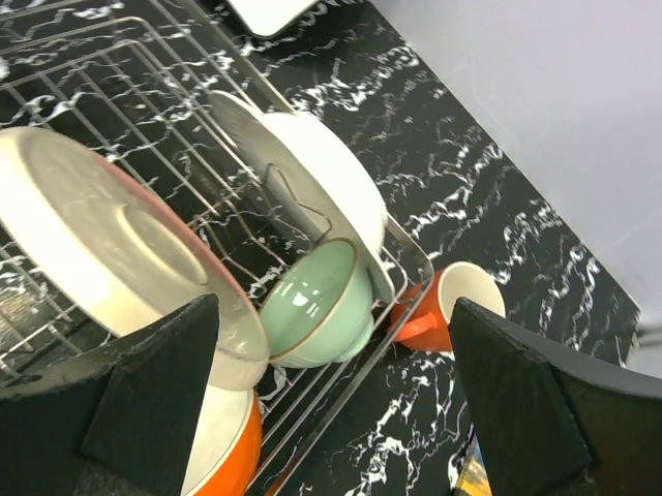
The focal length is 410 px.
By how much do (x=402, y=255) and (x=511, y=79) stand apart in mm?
337

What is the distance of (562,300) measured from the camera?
60.9 cm

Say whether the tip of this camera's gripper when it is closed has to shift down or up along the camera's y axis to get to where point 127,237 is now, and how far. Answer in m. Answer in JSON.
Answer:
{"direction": "up", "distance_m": 0.028}

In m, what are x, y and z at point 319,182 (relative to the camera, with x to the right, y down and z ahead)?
(-0.009, -0.038, 0.223)

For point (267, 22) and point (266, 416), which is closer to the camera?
point (266, 416)

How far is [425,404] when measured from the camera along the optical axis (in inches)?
17.49

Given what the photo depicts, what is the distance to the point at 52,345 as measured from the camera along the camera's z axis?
12.48 inches

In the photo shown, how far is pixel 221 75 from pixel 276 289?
284 millimetres

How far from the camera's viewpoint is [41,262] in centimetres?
15.6

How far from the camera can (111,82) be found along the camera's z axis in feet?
1.367

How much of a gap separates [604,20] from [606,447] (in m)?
0.613

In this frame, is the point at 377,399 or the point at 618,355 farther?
the point at 618,355

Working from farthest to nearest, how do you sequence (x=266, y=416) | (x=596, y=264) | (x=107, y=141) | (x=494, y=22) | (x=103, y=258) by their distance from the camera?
(x=596, y=264) → (x=494, y=22) → (x=107, y=141) → (x=266, y=416) → (x=103, y=258)

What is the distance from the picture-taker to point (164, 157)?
413 mm

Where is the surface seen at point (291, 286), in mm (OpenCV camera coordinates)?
(-38, 30, 354)

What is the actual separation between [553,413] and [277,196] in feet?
1.208

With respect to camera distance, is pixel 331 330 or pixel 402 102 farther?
pixel 402 102

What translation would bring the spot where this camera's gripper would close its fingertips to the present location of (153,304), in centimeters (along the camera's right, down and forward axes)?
(-7.8, 0.3, 2.8)

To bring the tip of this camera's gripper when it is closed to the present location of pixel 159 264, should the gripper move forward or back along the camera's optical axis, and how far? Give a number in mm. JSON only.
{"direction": "forward", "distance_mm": 76}

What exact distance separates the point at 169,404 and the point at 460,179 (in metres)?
0.569

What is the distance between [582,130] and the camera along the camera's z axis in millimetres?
587

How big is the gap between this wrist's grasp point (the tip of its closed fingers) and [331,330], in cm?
13.7

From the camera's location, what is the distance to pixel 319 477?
370 mm

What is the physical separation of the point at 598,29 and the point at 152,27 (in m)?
0.545

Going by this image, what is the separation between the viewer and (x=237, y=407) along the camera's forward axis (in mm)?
249

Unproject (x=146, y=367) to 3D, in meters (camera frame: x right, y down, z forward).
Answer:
(-0.044, 0.027, 0.094)

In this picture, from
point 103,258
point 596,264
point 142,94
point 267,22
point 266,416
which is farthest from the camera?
point 596,264
